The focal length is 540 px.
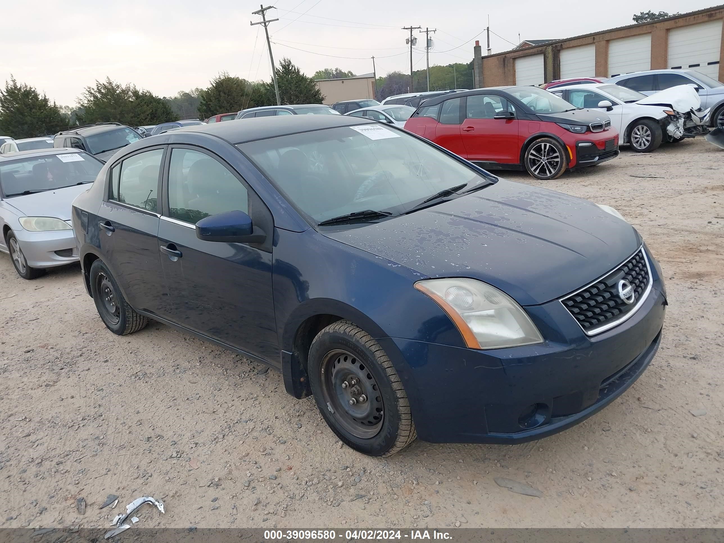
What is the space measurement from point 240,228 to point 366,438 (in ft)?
4.20

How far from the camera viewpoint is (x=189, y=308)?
362 centimetres

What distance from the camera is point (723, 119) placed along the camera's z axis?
11.4 meters

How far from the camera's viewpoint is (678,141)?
1195cm

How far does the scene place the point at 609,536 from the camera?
2.17 m

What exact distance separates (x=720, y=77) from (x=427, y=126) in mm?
21731

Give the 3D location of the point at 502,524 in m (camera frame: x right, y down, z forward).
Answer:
(0.60, 1.08, 2.32)

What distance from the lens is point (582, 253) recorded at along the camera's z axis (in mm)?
2561

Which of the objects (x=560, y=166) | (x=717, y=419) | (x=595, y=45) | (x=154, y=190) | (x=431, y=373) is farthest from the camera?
(x=595, y=45)

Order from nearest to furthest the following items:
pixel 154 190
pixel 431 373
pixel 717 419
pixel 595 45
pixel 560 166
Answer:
pixel 431 373 → pixel 717 419 → pixel 154 190 → pixel 560 166 → pixel 595 45

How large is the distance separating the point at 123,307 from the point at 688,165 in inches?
373

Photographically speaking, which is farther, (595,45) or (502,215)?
(595,45)

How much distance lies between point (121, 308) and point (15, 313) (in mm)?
2092

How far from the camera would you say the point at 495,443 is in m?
2.35

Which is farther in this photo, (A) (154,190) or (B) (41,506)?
(A) (154,190)

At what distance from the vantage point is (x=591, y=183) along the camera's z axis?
907 centimetres

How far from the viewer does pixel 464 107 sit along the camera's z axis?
10.5 meters

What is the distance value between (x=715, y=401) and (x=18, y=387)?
462 centimetres

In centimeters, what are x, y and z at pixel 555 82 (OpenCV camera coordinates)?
(587, -573, 1645)

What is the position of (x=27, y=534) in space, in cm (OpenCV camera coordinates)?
(-158, 125, 257)

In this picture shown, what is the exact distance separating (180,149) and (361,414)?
2143mm

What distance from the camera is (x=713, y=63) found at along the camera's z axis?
83.6 feet

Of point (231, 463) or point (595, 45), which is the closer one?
point (231, 463)
